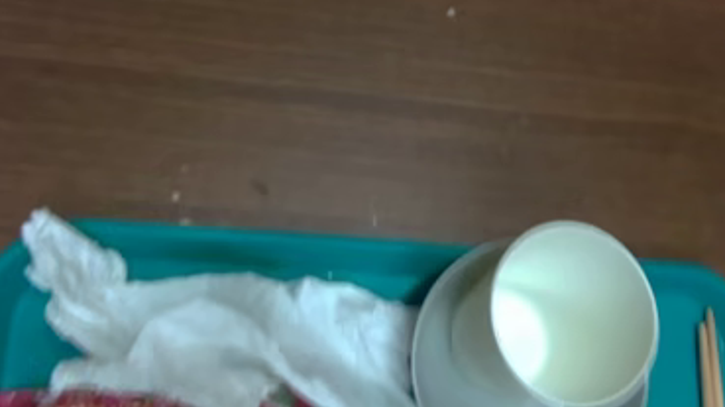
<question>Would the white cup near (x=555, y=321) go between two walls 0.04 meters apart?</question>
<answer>no</answer>
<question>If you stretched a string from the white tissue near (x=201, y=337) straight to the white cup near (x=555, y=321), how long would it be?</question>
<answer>Around 0.150 meters, point to point.</answer>
